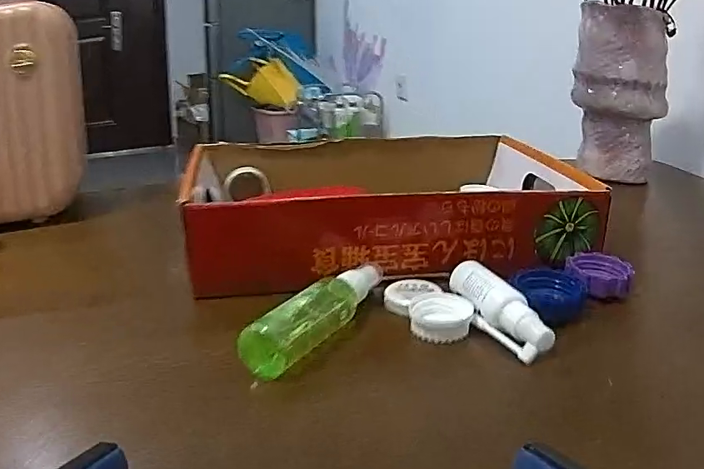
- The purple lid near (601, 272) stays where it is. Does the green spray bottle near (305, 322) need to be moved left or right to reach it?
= right
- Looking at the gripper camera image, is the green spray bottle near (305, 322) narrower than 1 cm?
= nope
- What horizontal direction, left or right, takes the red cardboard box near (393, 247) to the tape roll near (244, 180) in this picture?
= left
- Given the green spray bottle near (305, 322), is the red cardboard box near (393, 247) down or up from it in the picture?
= up
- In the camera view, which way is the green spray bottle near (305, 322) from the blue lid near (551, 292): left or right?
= left
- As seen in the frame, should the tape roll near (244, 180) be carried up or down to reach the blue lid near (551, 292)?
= down
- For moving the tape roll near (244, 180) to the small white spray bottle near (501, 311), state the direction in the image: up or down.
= down
